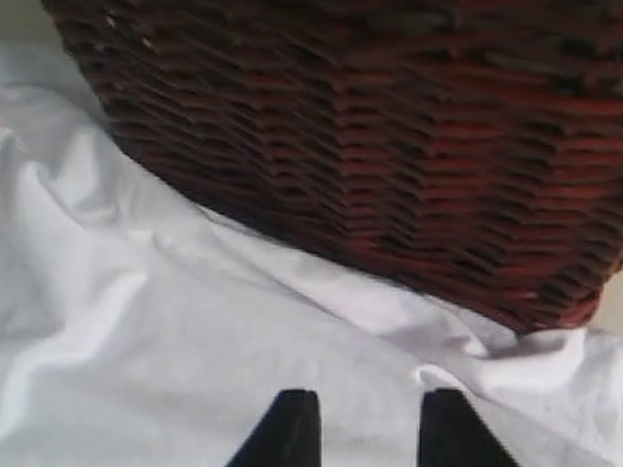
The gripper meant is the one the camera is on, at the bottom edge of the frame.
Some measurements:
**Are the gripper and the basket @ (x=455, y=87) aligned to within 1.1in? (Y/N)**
N

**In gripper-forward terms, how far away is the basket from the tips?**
Estimated 5.7in.

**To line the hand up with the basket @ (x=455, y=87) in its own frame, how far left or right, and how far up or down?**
You'd move 1.1in right and 1.2in up.

